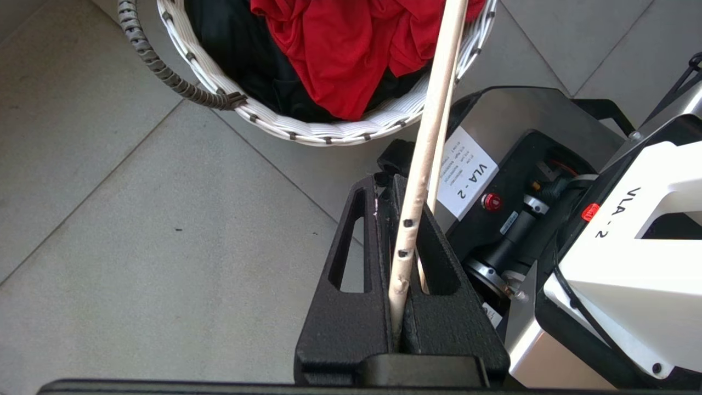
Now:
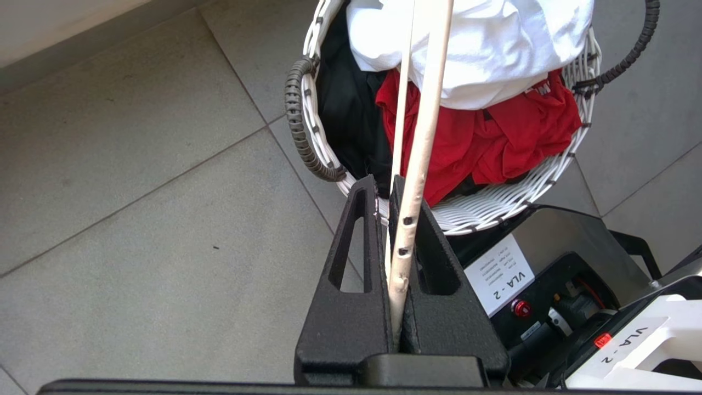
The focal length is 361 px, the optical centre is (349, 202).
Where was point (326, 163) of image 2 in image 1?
[213, 91]
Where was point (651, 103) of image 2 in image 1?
out of view
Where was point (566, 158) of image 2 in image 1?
[487, 20]
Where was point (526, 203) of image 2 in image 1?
[457, 81]
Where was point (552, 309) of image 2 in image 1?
[531, 198]
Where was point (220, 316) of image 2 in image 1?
[205, 295]
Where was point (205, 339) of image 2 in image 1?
[198, 321]
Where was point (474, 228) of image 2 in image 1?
[403, 122]
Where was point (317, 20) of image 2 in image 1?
out of view
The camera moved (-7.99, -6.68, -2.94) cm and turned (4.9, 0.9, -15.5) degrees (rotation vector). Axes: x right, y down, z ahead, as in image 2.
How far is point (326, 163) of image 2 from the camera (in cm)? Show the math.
In image 1: (213, 91)
Lens distortion: small
Corrected for the turn = (213, 91) rotated by (-4.9, -0.9, 15.5) degrees = (240, 91)
Shift in x = 240 − 326 = -86 px
Pixels from centre = 240 − 349 = -109 px
Depth = (focal length × move right − pixels from centre × move ahead) / shift = (361 × (-7.99) − (-109) × (-2.94)) / (-86) = (-2884.39 − 320.46) / (-86) = -3204.85 / (-86) = 37.3 cm
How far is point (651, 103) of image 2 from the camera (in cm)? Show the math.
In image 1: out of view, so can't triangulate
Depth by eye ≈ 90.5 cm
